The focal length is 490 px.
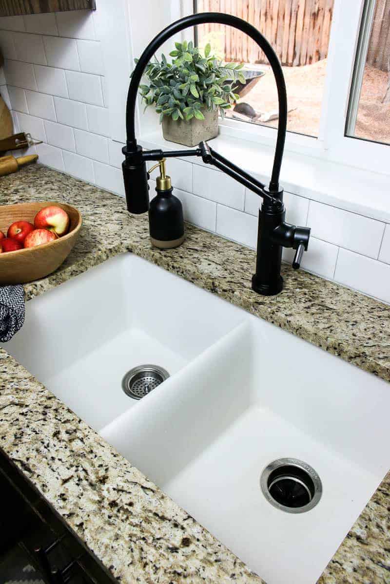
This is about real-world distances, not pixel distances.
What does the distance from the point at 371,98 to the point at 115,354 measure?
34.0 inches

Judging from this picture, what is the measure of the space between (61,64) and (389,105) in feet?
3.22

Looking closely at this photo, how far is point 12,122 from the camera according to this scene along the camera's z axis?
178 cm

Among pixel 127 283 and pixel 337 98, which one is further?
pixel 127 283

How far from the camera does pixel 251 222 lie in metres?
1.20

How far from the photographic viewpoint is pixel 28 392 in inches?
32.9

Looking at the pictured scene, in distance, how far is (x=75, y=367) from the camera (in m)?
1.24

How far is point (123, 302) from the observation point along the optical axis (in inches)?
52.7

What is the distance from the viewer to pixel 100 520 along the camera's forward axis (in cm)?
64

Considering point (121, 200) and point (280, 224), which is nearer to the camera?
point (280, 224)

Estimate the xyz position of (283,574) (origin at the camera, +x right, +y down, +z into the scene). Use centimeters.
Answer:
(14, 46, 79)

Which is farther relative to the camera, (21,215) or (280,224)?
(21,215)

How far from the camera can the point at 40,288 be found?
3.66ft

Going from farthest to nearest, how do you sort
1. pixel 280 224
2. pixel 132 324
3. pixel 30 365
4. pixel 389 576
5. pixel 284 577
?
pixel 132 324 → pixel 30 365 → pixel 280 224 → pixel 284 577 → pixel 389 576

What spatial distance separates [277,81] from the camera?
875mm

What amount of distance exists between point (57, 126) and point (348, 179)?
102 cm

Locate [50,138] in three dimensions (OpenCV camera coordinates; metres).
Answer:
(-0.50, -0.53, 1.69)

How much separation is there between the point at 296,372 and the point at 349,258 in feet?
0.89

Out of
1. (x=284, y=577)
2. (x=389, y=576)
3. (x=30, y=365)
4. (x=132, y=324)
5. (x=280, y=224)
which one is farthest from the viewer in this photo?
(x=132, y=324)

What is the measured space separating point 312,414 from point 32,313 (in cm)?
67

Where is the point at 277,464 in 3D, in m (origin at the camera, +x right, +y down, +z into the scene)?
(0.17, 0.35, 1.00)

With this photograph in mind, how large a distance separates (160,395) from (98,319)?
45cm

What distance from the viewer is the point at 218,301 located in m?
1.14
